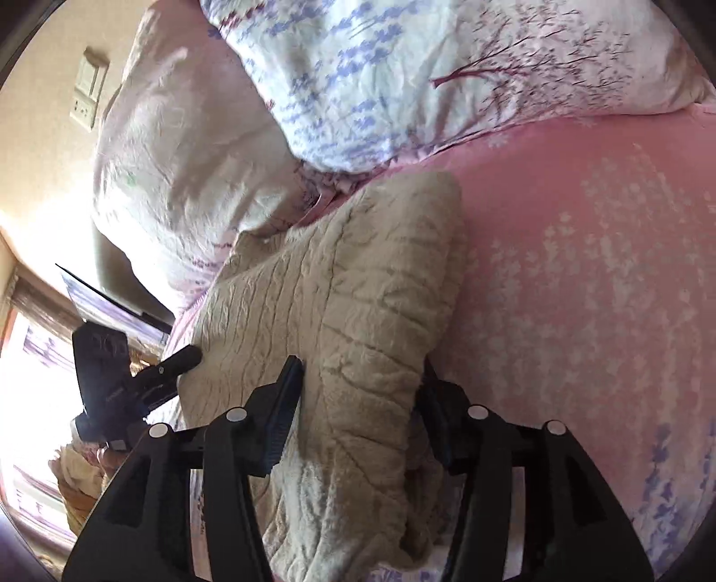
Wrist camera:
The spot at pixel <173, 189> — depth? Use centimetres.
roughly 23.8 cm
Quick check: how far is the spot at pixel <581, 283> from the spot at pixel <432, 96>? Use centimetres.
roughly 13.7 cm
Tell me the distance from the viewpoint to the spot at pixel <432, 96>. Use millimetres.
roughly 136 mm
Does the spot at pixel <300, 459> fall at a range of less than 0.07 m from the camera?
no
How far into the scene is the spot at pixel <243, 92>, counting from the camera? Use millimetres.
roughly 189 mm
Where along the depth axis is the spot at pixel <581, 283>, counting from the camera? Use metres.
roughly 0.094 m
